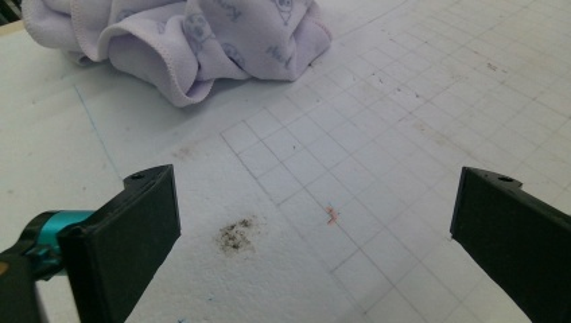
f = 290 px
Tell me the distance from the viewpoint to the surface at (371, 216). (in centimetres)
16.5 centimeters
How far from the camera would you say the cloth at (195, 41) is? (in centimetres)
It may not be in the frame, in which case answer "not visible".
21.0 centimeters
Depth estimate for the surface at (291, 230), please. (in centimetres)
16.1 centimeters
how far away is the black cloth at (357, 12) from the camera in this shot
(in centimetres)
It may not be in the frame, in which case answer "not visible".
not visible
